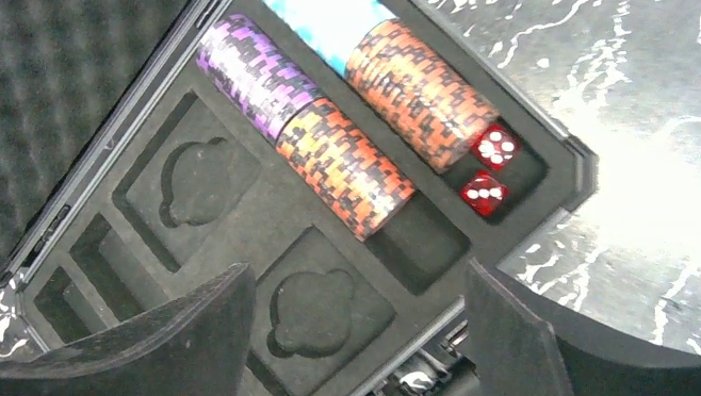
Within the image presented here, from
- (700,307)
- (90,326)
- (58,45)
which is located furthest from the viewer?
(90,326)

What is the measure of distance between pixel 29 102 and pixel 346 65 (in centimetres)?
20.1

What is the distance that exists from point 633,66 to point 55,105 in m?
0.33

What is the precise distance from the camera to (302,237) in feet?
0.84

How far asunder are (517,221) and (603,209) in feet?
0.23

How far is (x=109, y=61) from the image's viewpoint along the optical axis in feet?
0.92

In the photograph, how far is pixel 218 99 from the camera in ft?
0.86

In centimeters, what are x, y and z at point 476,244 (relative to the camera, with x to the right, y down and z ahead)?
(6.2, 2.3, 22.2)

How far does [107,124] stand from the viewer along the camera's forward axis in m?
0.29

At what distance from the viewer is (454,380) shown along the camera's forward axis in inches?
10.39

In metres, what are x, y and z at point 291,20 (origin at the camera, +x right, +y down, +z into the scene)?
(-0.030, -0.090, 0.236)

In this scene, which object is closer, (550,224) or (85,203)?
(550,224)

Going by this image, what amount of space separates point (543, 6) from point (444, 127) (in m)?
0.11

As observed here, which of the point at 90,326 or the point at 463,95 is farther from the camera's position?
the point at 90,326

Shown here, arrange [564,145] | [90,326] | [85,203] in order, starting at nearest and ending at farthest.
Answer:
[564,145] → [85,203] → [90,326]

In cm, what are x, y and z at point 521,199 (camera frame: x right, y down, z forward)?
(8.3, 0.1, 22.0)

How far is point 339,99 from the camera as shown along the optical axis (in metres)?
0.24

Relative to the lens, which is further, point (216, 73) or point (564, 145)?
point (216, 73)

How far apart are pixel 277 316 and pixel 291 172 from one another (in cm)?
9.1

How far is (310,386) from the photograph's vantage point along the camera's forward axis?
26.6cm

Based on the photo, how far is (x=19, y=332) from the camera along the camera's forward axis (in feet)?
1.32

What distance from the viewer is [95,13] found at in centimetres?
26.5

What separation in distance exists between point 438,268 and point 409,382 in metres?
0.09
